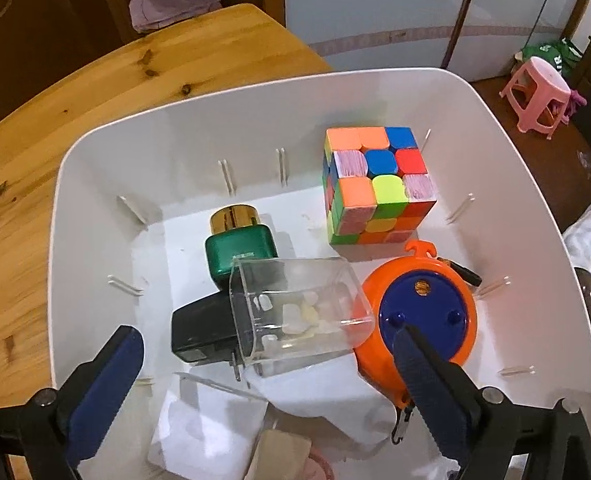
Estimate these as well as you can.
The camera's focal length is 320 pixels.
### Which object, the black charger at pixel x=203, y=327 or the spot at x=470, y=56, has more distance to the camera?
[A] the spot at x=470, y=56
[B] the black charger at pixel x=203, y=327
A

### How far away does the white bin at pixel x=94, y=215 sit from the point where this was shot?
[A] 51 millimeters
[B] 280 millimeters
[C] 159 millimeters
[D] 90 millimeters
C

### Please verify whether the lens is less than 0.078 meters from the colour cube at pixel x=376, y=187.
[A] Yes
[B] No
B

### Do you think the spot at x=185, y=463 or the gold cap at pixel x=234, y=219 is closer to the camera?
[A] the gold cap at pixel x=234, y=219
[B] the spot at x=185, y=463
B

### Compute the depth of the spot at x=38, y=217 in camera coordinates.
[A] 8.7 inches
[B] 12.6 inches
A

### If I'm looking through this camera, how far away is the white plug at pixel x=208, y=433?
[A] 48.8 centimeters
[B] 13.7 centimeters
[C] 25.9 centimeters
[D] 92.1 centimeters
B

